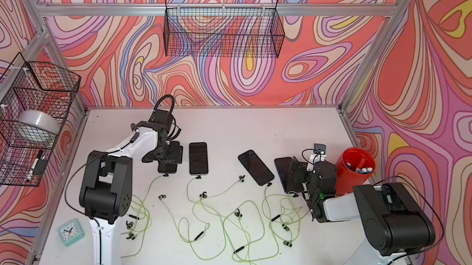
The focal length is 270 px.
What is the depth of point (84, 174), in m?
0.564
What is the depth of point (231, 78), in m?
1.164
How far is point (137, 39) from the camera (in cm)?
101.8
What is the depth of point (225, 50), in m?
1.058
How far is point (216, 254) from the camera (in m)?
0.837
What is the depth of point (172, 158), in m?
0.910
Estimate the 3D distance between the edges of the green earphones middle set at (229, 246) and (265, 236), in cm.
12.1
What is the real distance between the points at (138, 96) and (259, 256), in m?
0.810
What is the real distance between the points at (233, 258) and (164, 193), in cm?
31.3
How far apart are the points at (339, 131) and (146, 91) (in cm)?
84.2
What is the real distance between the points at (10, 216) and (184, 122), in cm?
74.4
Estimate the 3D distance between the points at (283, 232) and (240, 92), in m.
0.607
